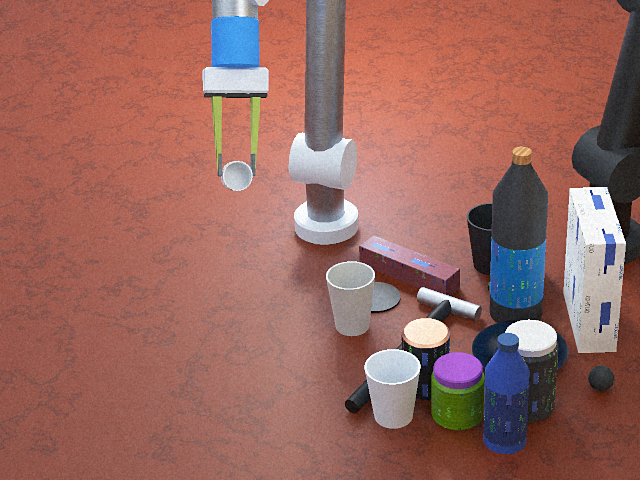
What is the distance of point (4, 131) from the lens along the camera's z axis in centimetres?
294.1

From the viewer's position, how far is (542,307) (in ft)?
7.53

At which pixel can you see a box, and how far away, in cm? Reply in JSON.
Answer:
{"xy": [593, 269], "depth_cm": 212.6}

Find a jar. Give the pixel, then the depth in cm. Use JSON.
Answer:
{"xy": [457, 391], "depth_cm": 203.0}

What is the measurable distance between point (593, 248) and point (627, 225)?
0.33m

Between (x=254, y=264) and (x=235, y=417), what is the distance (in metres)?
0.42

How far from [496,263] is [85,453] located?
2.354 ft

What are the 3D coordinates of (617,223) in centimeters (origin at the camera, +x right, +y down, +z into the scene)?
(46.3, -2.6, 214.5)

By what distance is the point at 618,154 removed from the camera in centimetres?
231.2

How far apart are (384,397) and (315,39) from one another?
66.6 cm

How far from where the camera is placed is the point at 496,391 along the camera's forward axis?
6.459ft

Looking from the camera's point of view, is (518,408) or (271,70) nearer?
(518,408)

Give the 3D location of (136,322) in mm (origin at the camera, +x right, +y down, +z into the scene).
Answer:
(-312, 140, 2344)

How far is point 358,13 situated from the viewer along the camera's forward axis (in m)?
3.36

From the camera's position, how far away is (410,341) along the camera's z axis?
2.09 meters

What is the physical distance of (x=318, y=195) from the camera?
2483 millimetres

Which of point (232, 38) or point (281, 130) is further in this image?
point (281, 130)

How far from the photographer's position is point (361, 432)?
6.832 feet

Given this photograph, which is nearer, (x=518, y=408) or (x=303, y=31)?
(x=518, y=408)
